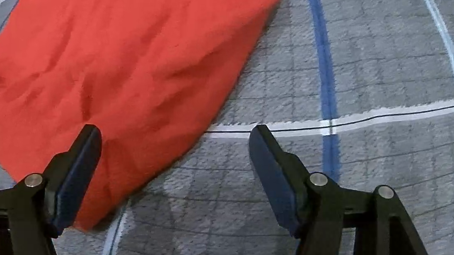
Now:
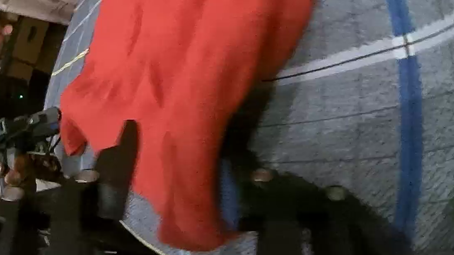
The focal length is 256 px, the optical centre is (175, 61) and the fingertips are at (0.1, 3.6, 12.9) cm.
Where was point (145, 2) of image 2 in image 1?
[77, 15]
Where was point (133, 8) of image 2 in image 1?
[64, 17]
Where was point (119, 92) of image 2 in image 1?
[36, 99]
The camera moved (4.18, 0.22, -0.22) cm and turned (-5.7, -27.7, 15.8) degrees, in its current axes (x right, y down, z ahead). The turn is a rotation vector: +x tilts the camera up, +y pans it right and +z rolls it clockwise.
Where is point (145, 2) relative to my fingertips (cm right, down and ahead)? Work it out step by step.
Match in image 1: (77, 15)
Lens distortion: too large to triangulate
Estimated depth ~ 25.1 cm
Right of the camera = (x - centre x) * depth / focal length = (145 - 175) * 25.1 / 256 = -2.9 cm
Down from the camera = (y - centre y) * depth / focal length = (2 - 61) * 25.1 / 256 = -5.8 cm
From the fingertips = (right, down, depth) - fingertips = (-2.9, -5.8, 25.1) - (0.1, 3.6, 12.9) = (-3.0, -9.4, 12.2) cm
Is that point where the fingertips would close? no
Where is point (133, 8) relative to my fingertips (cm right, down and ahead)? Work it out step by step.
Match in image 1: (64, 17)
Lens distortion: too large to triangulate
Estimated depth ~ 27.0 cm
Right of the camera ~ -4.6 cm
Down from the camera ~ -5.8 cm
From the fingertips = (right, down, depth) - fingertips = (-4.6, -5.8, 27.0) - (0.1, 3.6, 12.9) = (-4.7, -9.4, 14.1) cm
Is that point where the fingertips would close? no
